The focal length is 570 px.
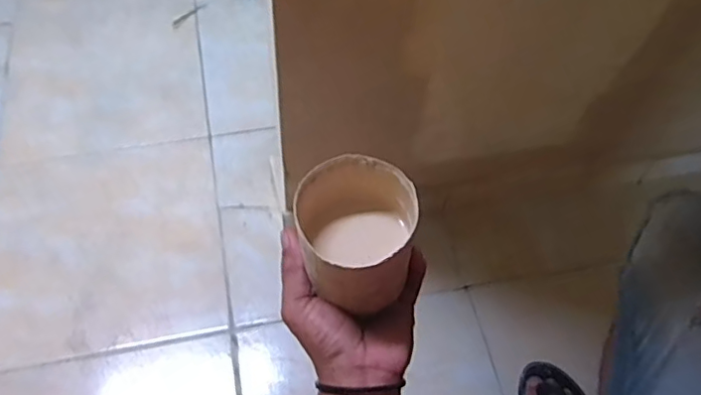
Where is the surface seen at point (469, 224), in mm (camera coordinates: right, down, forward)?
(219, 50, 1048)

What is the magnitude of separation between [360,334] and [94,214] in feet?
2.460

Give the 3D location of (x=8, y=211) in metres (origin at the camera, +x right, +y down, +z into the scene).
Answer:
(-0.607, 0.026, 1.007)

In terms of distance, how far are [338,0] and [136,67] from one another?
73.1 centimetres

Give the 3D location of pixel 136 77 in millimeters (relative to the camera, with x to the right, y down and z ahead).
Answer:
(-445, -249, 1180)

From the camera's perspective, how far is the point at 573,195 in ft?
3.579

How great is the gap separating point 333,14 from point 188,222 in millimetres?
539

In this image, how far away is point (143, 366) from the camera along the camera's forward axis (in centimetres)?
88.5

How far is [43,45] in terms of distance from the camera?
122.8cm

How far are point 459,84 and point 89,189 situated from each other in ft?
2.270

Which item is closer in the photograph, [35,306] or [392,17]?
[392,17]

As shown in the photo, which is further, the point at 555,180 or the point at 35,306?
the point at 555,180

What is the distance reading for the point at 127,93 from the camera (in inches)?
45.56

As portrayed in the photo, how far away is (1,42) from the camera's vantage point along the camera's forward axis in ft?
4.040

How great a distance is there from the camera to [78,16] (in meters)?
1.283

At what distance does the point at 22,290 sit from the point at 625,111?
3.427 feet

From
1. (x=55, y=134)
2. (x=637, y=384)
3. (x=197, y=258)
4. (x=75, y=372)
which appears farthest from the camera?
(x=55, y=134)

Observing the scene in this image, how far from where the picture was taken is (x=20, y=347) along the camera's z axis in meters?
0.885

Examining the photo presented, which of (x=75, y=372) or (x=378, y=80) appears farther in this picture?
(x=75, y=372)

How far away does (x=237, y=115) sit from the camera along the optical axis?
113.6 cm

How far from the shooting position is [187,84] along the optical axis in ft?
3.866

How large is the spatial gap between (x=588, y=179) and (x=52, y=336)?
38.43 inches

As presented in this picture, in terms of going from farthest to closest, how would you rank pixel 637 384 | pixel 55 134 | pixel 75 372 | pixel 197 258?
1. pixel 55 134
2. pixel 197 258
3. pixel 75 372
4. pixel 637 384
